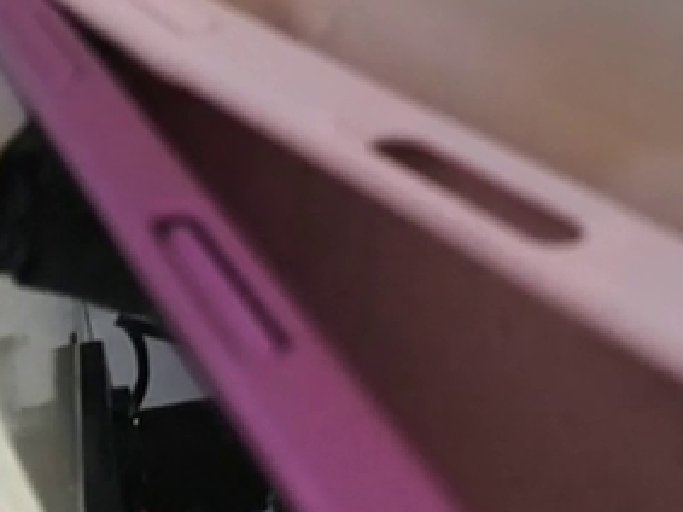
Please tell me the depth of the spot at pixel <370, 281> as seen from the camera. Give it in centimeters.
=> The spot at pixel <370, 281> sits about 8 cm away.
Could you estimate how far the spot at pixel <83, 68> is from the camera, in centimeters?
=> 10 cm.
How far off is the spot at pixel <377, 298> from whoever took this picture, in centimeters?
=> Estimated at 8 cm.
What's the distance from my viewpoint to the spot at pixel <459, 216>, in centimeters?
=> 8 cm from the camera.
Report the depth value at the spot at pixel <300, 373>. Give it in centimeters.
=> The camera is 7 cm from the spot at pixel <300, 373>.
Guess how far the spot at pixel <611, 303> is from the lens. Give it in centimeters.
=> Roughly 8 cm.
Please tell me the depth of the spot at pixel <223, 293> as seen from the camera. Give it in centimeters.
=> 8 cm.
